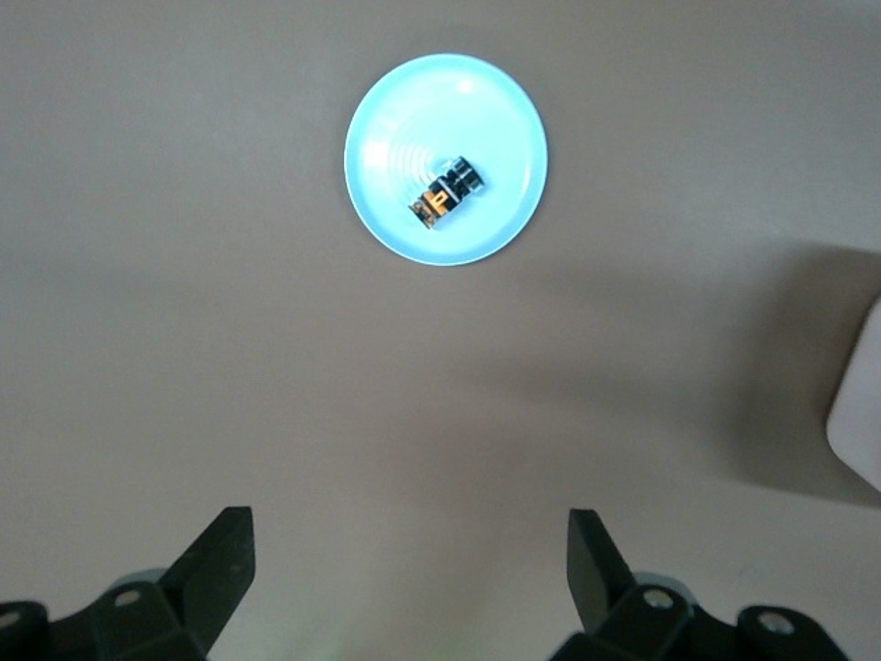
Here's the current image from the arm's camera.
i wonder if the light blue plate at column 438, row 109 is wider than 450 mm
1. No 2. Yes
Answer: 1.
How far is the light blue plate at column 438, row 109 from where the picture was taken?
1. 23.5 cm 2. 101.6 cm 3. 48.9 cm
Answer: 3.
